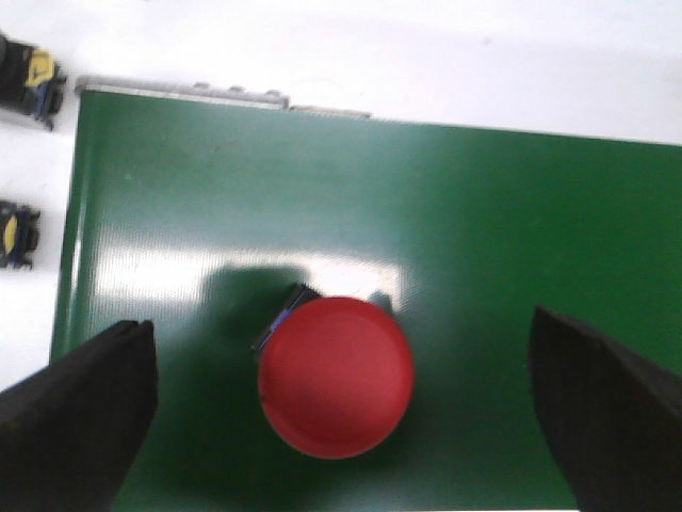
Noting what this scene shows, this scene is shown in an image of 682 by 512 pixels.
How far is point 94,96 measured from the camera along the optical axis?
0.641 ft

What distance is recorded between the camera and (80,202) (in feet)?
0.635

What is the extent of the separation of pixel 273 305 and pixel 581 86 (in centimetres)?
21.8

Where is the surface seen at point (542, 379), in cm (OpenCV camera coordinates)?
(3.8, 2.7, 9.9)

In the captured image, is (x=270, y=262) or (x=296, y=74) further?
(x=296, y=74)

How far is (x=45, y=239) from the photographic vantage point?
25.3cm

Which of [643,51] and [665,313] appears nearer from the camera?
[665,313]

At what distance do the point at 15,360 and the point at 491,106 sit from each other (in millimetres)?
272

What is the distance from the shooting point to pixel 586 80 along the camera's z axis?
11.69 inches

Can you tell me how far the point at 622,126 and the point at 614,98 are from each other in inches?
0.65

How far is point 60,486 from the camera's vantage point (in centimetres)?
6.9

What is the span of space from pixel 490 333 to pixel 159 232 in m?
0.134

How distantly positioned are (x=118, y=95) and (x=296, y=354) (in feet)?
0.417

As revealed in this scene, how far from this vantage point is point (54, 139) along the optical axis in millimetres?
258

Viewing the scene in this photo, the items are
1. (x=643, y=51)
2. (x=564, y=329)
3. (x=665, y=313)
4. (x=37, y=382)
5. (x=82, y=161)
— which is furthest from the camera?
(x=643, y=51)

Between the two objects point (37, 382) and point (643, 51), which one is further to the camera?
point (643, 51)

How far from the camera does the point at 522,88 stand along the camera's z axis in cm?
29.2

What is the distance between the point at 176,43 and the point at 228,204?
0.119 meters

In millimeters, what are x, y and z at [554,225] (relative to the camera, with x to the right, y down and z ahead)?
(87, -3, 214)

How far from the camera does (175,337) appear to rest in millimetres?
193

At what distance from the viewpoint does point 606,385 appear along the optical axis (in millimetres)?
79

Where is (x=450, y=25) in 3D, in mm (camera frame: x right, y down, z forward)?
(60, -114, 290)

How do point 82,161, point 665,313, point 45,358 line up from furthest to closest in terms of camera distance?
1. point 45,358
2. point 665,313
3. point 82,161
